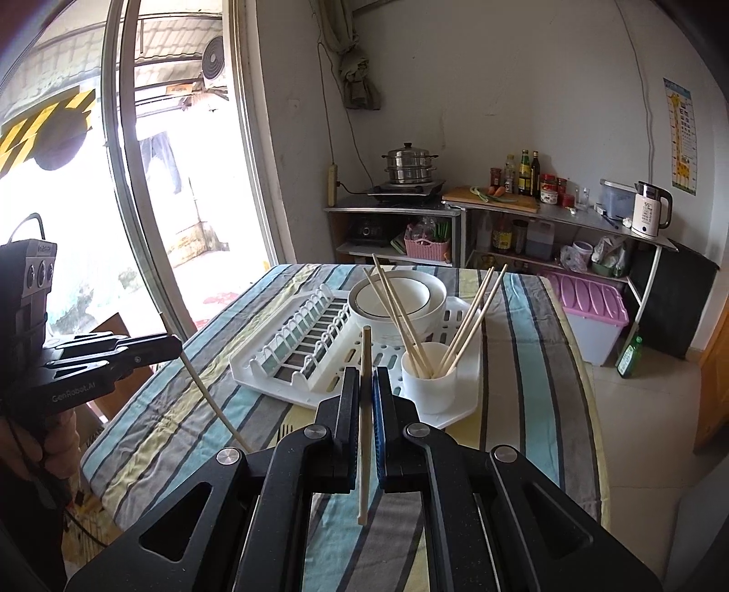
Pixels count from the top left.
[request] Please tell me the depth of point (521, 204) as seen from the camera. Use centimetres. Roughly is fine. Reply in plain English.
[reply] 102 cm.
[request] depth of point (509, 160)
Use centimetres. Roughly is fine. Reply in plain English.
[reply] 124 cm, roughly.
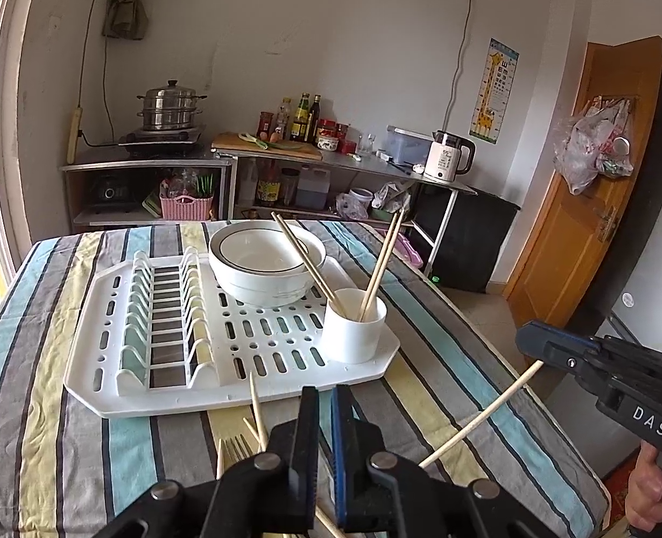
[request] Please tell me the depth of point (466, 56) as seen from the camera. Use centimetres. Roughly is fine. Reply in plain English.
[reply] 153 cm.
[request] depth of point (391, 158)
Use centimetres. Roughly is fine. Reply in plain English.
[reply] 164 cm, roughly.
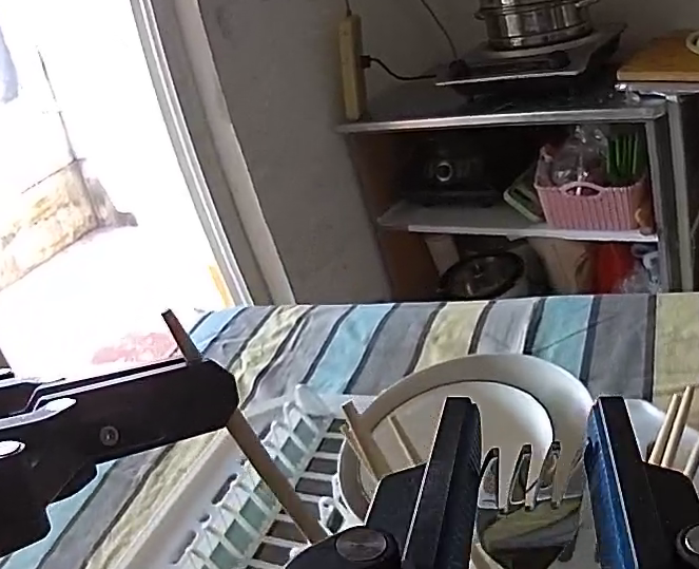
[request] Please tell me the depth of point (365, 322) as seen from the camera. Use centimetres. Roughly is fine. Reply in plain English.
[reply] 65 cm.
[request] depth of point (483, 151)
Use centimetres. Roughly is fine. Reply in plain English.
[reply] 145 cm, roughly.
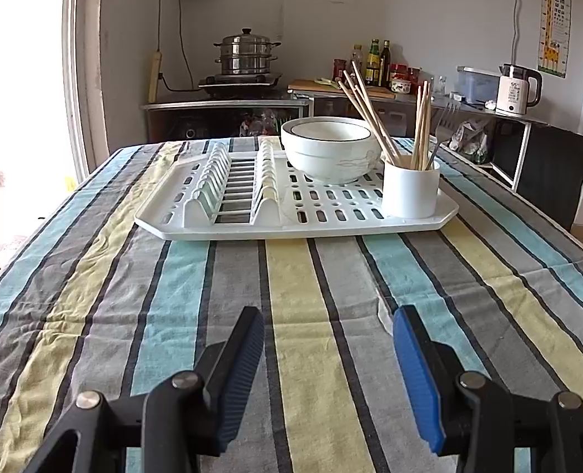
[request] Please tell me the depth of point (44, 183) as seen from the camera. Use centimetres. Roughly is fine. Reply in plain English.
[reply] 135 cm.
[request] depth of point (97, 385)
Use centimetres. Roughly is fine. Reply in plain English.
[reply] 19 cm, roughly.
